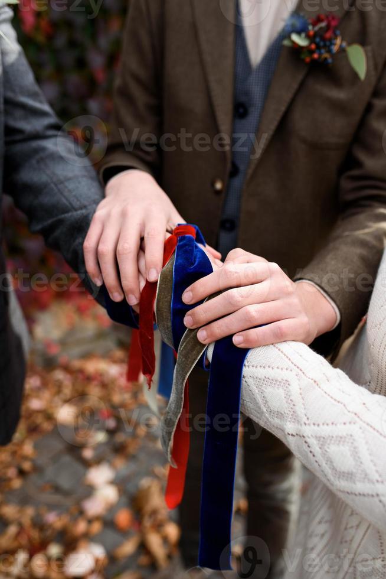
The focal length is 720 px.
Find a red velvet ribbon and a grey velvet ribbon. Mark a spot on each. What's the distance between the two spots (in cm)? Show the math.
Red velvet ribbon: pixel (149, 369), depth ~ 89.1 cm
Grey velvet ribbon: pixel (183, 356), depth ~ 80.7 cm
Difference across the image ~ 5.0 cm
Depth difference = 89.1 - 80.7 = 8.4 cm
Total distance = sqrt(difference across the image**2 + depth difference**2) = sqrt(5.0**2 + 8.4**2) = 9.8 cm
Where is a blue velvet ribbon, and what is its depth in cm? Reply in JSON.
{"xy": [216, 405], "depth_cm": 78.5}
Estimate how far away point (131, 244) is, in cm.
86.9
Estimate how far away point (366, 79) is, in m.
1.00
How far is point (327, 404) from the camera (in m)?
0.71
